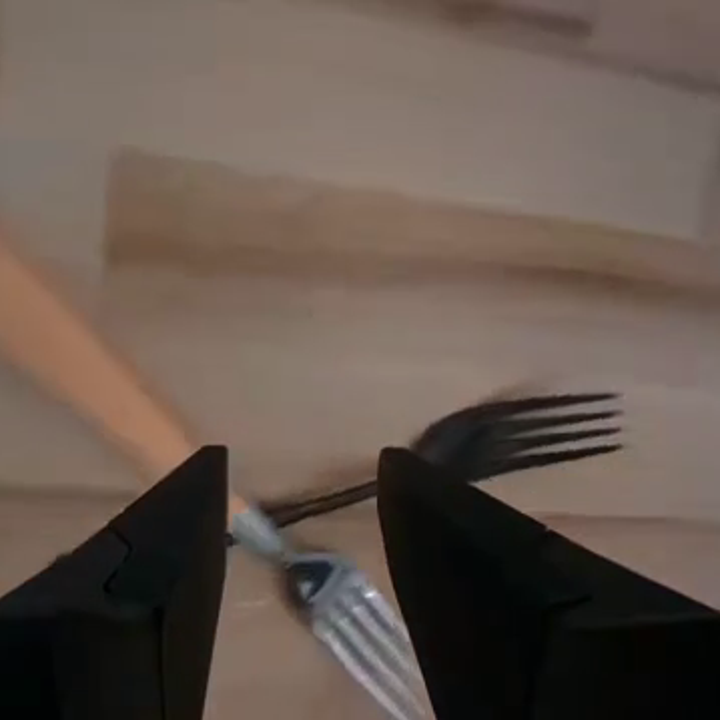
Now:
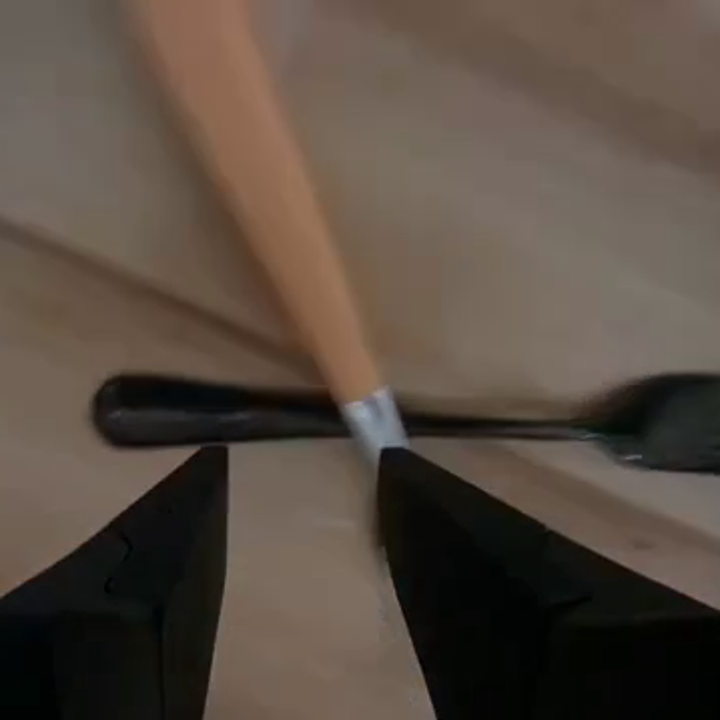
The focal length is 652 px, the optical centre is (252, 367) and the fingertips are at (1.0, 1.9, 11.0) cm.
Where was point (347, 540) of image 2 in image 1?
[268, 614]
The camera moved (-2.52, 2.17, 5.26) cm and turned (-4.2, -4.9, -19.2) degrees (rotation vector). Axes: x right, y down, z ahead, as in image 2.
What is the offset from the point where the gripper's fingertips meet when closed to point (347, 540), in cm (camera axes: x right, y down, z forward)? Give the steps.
Match in image 1: (268, 614)
Lens distortion: small
Corrected for the turn = (268, 614) rotated by (4.2, 4.9, 19.2) degrees = (249, 563)
Disparity in x = 249 − 347 = -98 px
Pixels from centre = 249 − 252 = -3 px
Depth = (focal length × move right − pixels from centre × move ahead) / disparity = (652 × (-2.52) − (-3) × 5.26) / (-98) = (-1643.04 − (-15.78)) / (-98) = -1627.26 / (-98) = 16.6 cm
Right of the camera = (x − centre x) × depth / focal length = (347 − 252) × 16.6 / 652 = 2.4 cm
Down from the camera = (y − centre y) × depth / focal length = (540 − 367) × 16.6 / 652 = 4.4 cm
Offset = (right, down, depth) − fingertips = (2.4, 4.4, 16.6) − (1.0, 1.9, 11.0) = (1.4, 2.5, 5.6) cm
Would closing now pinch that exact spot? no
